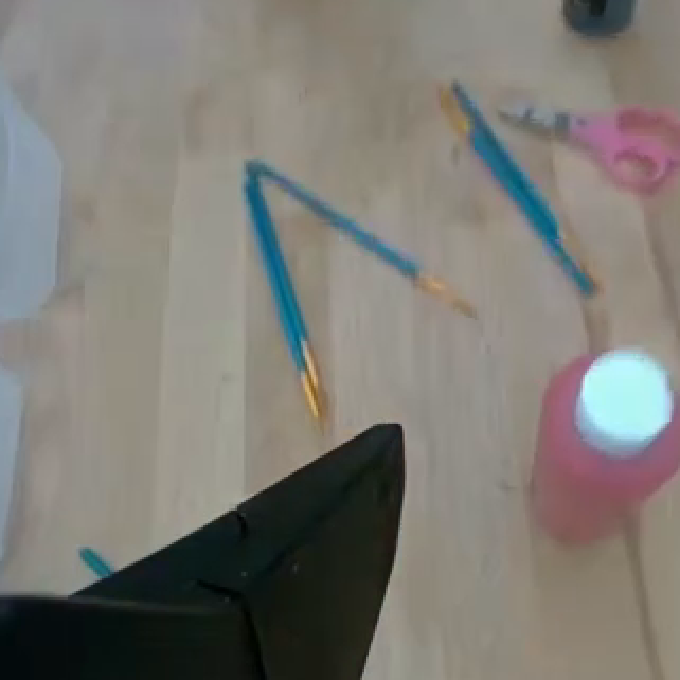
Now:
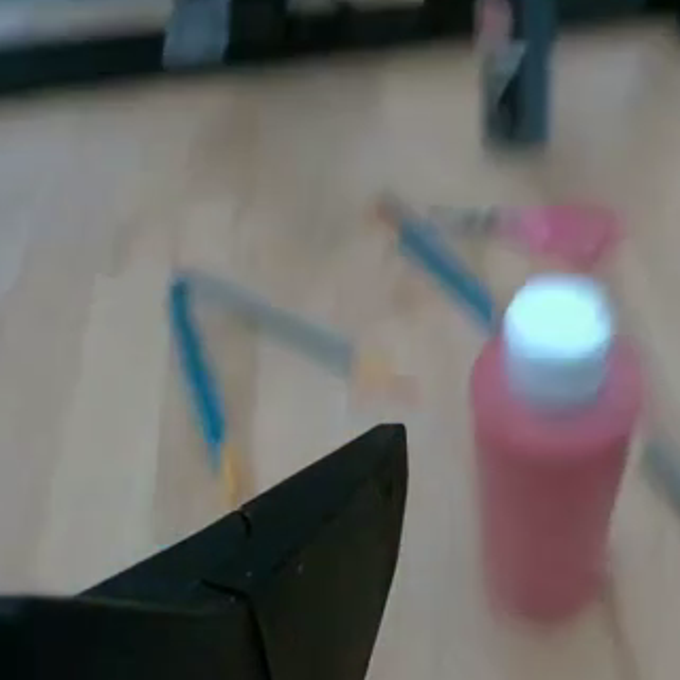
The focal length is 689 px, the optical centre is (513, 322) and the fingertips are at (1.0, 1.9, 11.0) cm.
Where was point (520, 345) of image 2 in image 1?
[589, 411]
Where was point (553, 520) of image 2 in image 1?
[597, 514]
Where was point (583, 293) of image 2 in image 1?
[650, 365]
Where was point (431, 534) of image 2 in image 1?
[480, 440]
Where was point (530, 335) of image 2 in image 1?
[599, 411]
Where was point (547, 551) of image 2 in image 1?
[587, 521]
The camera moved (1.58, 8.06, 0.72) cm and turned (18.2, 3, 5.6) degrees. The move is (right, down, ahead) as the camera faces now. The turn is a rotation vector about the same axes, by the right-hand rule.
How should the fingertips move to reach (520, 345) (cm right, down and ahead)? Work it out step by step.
Same point in image 1: (589, 411)
Lens distortion: small
Without the rotation = (589, 411) rotated by (-18.2, -3, -5.6) degrees = (578, 643)
Shift in y = 643 - 345 = 298 px
Pixels from centre = 643 - 322 = 321 px
Depth = (focal length * move down - pixels from centre * move ahead) / shift = (689 * 8.06 - 321 * 0.72) / 298 = (5553.34 - 231.12) / 298 = 5322.22 / 298 = 17.9 cm
Right of the camera = (x - centre x) * depth / focal length = (520 - 513) * 17.9 / 689 = 0.2 cm
Down from the camera = (y - centre y) * depth / focal length = (345 - 322) * 17.9 / 689 = 0.6 cm
From the fingertips = (right, down, depth) - fingertips = (0.2, 0.6, 17.9) - (1.0, 1.9, 11.0) = (-0.8, -1.3, 6.9) cm
Between the fingers? no
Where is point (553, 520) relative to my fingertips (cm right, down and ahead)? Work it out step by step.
Same point in image 1: (597, 514)
Lens distortion: small
Without the rotation = (597, 514) rotated by (-18.2, -3, -5.6) degrees = (603, 771)
Shift in y = 771 - 520 = 251 px
Pixels from centre = 771 - 322 = 449 px
Depth = (focal length * move down - pixels from centre * move ahead) / shift = (689 * 8.06 - 449 * 0.72) / 251 = (5553.34 - 323.28) / 251 = 5230.06 / 251 = 20.8 cm
Right of the camera = (x - centre x) * depth / focal length = (553 - 513) * 20.8 / 689 = 1.2 cm
Down from the camera = (y - centre y) * depth / focal length = (520 - 322) * 20.8 / 689 = 6.0 cm
From the fingertips = (right, down, depth) - fingertips = (1.2, 6.0, 20.8) - (1.0, 1.9, 11.0) = (0.2, 4.1, 9.8) cm
Between the fingers? no
